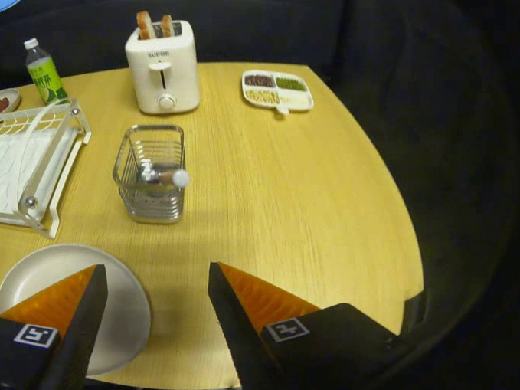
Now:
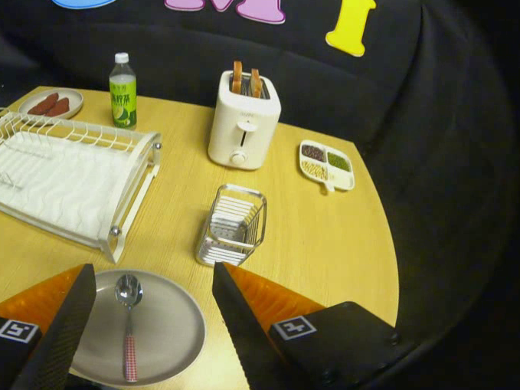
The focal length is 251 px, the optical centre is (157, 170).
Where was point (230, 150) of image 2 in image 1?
[156, 96]
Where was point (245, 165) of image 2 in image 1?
[178, 108]
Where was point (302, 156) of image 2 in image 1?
[245, 86]
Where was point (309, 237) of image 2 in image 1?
[269, 169]
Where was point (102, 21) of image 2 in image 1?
[18, 18]
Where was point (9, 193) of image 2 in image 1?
out of view
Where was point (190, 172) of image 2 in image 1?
[122, 130]
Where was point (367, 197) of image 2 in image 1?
[334, 113]
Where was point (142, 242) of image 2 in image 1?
[77, 210]
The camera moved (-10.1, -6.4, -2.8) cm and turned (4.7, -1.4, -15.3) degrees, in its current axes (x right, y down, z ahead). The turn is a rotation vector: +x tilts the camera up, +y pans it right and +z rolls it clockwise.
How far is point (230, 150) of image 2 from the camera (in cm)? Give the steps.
Match in image 1: (156, 96)
Lens distortion: too large to triangulate
Depth ≈ 47.9 cm
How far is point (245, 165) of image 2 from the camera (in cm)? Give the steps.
Match in image 1: (178, 108)
Lens distortion: too large to triangulate
Depth ≈ 49.3 cm
